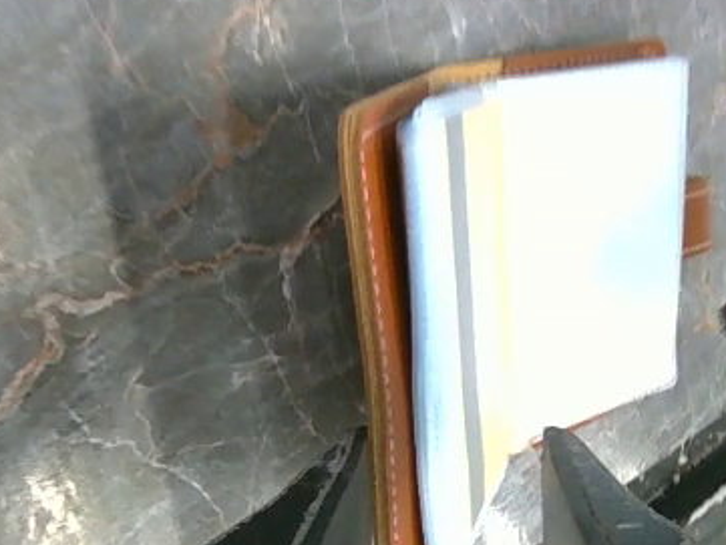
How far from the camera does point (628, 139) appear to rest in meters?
0.213

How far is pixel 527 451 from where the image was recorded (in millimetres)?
242

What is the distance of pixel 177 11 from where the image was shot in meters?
0.161

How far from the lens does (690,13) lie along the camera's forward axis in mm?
268

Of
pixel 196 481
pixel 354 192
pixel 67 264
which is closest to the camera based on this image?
pixel 354 192

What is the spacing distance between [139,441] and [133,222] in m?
0.040

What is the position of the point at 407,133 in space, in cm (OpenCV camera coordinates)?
(0.7, -2.0, 12.9)

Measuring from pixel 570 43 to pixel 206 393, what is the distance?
0.438ft

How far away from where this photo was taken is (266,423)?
0.184m

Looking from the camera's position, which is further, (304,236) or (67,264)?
(304,236)

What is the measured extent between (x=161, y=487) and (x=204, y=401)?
0.060 feet

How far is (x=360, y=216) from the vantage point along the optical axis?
132 mm

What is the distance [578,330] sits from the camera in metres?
0.221

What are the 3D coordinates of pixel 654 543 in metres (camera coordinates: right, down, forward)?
(0.031, 0.029, 0.089)

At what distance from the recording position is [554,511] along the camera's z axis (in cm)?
11.9

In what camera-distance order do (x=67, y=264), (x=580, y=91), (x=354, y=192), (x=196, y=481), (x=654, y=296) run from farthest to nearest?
(x=654, y=296) → (x=580, y=91) → (x=196, y=481) → (x=67, y=264) → (x=354, y=192)

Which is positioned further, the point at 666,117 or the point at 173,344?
the point at 666,117

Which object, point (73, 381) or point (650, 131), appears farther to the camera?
point (650, 131)

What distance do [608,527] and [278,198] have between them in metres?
0.104

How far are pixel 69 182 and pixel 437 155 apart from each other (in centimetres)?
6.2

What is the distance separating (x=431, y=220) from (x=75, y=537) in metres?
0.087

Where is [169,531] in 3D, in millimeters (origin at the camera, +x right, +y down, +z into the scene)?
(-37, 51, 172)

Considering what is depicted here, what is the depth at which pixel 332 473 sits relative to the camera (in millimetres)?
118
